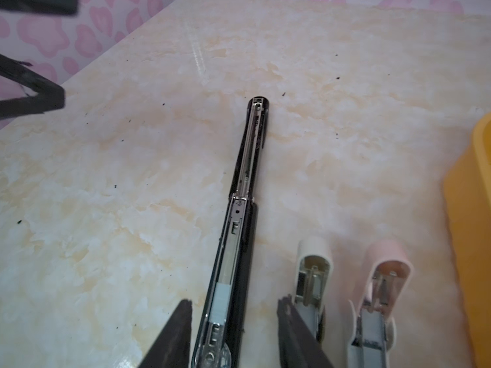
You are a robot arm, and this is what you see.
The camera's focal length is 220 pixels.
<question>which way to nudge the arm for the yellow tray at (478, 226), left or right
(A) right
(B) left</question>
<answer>(A) right</answer>
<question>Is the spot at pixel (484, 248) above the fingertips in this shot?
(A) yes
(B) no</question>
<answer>(A) yes</answer>
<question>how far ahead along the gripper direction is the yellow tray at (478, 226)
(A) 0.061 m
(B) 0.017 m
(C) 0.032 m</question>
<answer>(A) 0.061 m</answer>
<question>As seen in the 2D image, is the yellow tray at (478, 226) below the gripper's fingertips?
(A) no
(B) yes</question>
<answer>(A) no</answer>
